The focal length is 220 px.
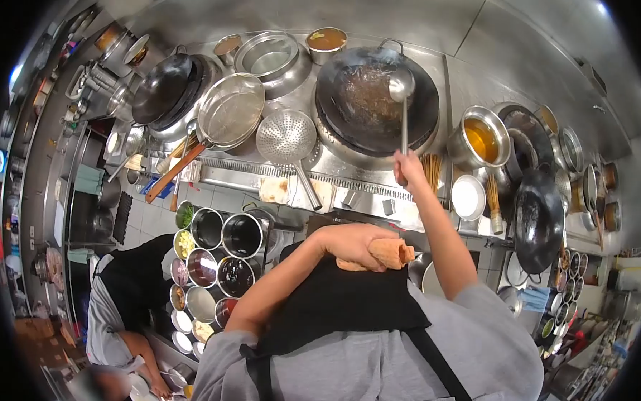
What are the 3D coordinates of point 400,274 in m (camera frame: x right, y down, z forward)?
(0.133, 0.125, 0.339)

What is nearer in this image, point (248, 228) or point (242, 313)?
point (242, 313)

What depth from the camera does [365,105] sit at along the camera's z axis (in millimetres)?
780

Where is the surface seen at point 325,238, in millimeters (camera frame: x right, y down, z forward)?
(9, 66, 375)

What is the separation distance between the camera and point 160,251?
173.0cm

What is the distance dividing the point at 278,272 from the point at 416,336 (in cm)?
25.5

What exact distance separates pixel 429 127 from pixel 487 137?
264mm

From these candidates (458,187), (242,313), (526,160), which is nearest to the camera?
(242,313)

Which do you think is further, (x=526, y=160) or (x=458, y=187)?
(x=526, y=160)

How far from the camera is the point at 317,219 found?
162.9 cm

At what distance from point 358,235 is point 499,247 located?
1.736m

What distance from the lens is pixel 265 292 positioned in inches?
14.04

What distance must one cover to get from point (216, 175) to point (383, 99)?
0.771m

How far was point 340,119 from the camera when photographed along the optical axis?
691mm

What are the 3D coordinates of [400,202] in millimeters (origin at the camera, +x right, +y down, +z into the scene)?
(303, 7, 798)

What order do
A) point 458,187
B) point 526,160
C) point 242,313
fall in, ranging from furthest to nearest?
1. point 526,160
2. point 458,187
3. point 242,313

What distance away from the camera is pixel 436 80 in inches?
35.54

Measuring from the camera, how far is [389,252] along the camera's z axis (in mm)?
343

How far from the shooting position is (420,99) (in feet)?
2.370

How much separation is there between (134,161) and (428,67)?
175.7 cm

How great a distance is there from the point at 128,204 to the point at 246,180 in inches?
83.54

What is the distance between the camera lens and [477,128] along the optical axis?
2.233ft
